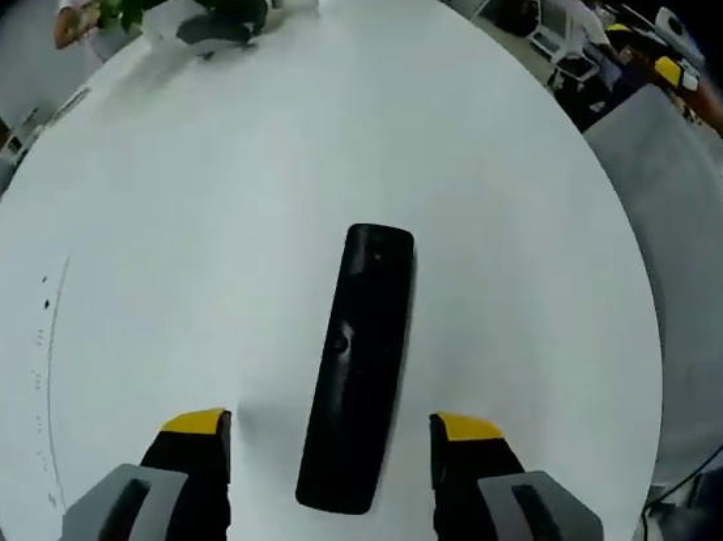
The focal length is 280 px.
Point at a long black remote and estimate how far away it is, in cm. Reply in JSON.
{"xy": [351, 417], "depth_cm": 12.0}
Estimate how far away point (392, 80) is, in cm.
24.0
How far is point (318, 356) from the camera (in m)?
0.148
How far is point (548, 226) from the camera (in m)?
0.172
